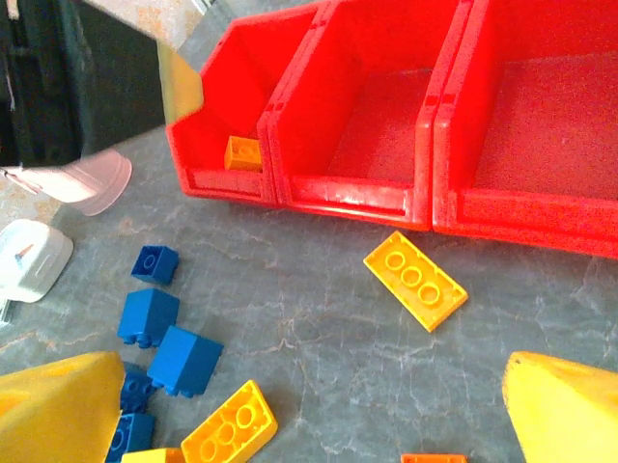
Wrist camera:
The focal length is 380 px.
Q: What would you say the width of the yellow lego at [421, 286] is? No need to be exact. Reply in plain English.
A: About 3 cm, judging by the image.
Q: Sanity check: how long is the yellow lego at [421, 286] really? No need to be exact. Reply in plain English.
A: About 6 cm.
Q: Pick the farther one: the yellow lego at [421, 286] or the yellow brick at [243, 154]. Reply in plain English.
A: It's the yellow brick.
